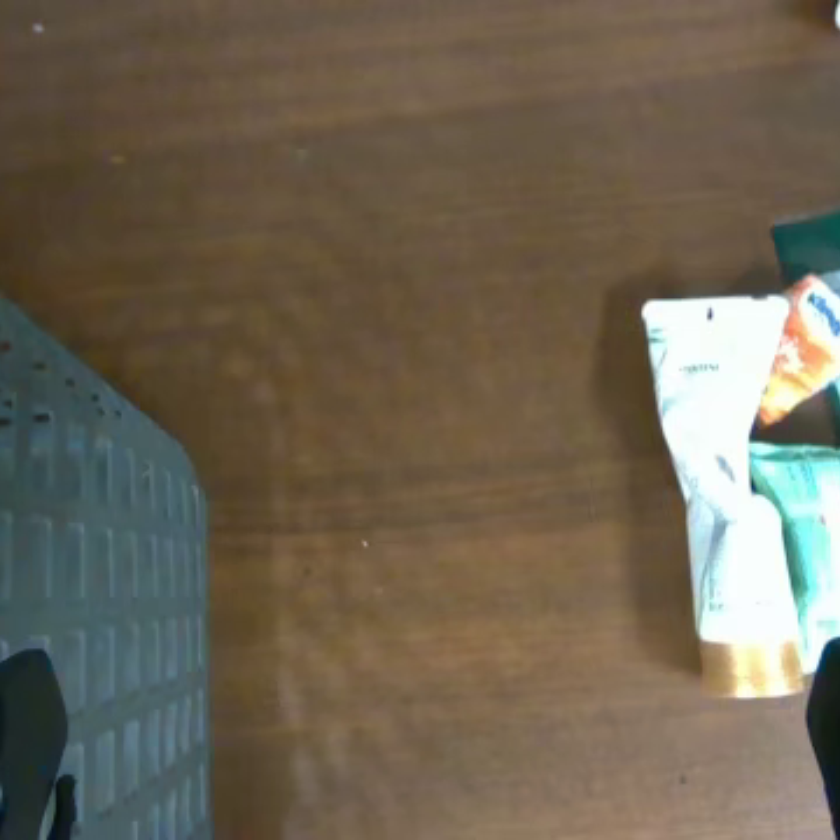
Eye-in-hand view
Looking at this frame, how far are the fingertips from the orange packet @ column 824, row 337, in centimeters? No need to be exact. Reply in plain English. Measured from the fingertips, the orange packet @ column 824, row 337 is 39 cm away.
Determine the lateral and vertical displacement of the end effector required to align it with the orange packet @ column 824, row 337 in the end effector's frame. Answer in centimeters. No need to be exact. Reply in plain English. The in-plane displacement from the gripper axis to the orange packet @ column 824, row 337 amounts to 21 cm to the right and 7 cm down.
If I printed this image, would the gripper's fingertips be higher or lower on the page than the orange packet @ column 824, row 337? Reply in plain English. The gripper's fingertips are lower in the image.
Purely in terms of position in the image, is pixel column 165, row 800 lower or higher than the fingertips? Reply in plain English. In the image, pixel column 165, row 800 appears lower than the fingertips.
